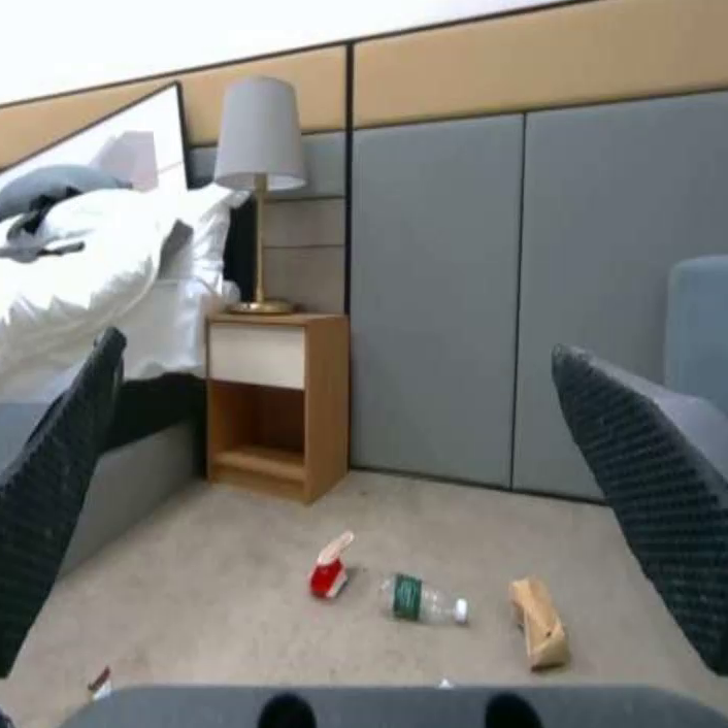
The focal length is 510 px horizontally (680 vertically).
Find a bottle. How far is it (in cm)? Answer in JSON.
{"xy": [406, 598], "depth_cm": 96.7}
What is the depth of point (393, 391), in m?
1.72
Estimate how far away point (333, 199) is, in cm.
172.6
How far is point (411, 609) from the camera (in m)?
0.97
